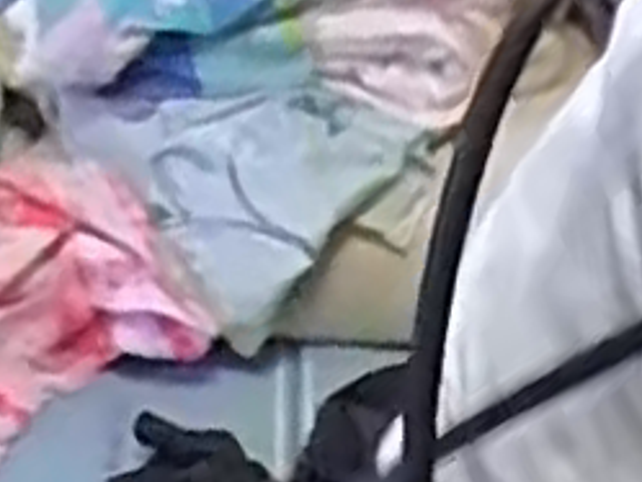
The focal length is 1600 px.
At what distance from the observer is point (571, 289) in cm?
24.4

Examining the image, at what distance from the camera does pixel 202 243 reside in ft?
4.811

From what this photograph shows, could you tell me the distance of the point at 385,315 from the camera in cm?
149.3

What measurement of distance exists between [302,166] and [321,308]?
0.133 metres

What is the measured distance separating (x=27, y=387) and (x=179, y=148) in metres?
0.261

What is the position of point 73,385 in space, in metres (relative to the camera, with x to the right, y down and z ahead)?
(-0.230, 0.134, 1.469)

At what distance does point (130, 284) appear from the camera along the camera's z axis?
1.464 m

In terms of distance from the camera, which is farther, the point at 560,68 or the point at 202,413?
the point at 560,68

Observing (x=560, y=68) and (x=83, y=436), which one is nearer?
(x=83, y=436)

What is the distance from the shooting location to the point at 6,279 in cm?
145.6

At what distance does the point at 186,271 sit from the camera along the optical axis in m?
1.470

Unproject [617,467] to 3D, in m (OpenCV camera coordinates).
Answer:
(0.043, 0.033, 0.232)

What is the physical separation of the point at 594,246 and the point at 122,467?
1182 millimetres

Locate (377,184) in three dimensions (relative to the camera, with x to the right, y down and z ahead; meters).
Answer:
(0.051, -0.051, 1.469)

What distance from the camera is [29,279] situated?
57.50 inches

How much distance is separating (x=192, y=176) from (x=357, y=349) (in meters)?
0.220

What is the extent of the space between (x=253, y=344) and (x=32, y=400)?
213 millimetres

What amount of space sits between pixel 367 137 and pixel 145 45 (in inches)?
8.66

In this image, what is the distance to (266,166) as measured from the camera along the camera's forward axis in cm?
147.3

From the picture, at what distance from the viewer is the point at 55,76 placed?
149.8 cm
